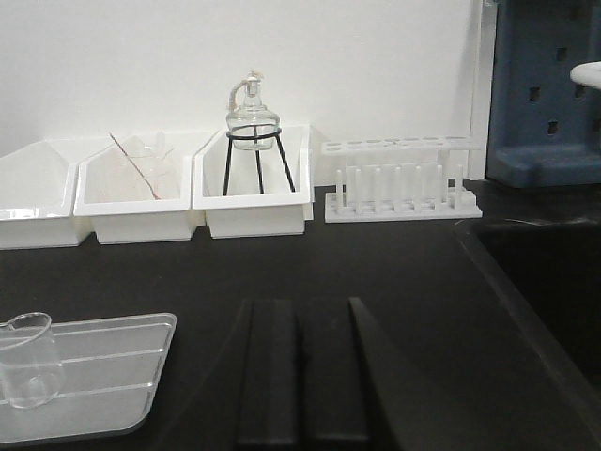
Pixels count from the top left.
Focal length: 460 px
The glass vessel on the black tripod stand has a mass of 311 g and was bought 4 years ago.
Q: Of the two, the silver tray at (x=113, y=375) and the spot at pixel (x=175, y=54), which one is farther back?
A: spot at pixel (x=175, y=54)
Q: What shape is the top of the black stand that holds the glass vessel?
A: A round ring
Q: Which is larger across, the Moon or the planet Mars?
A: Mars is larger, with a diameter roughly twice that of the Moon.
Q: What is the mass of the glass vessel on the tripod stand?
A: 311 g
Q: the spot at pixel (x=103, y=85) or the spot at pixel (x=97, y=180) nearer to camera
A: spot at pixel (x=97, y=180)
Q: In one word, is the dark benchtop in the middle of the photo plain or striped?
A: Plain
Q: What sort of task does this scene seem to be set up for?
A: It seems to be set up for a robot or hand-held gripper to handle laboratory glassware on a bench.
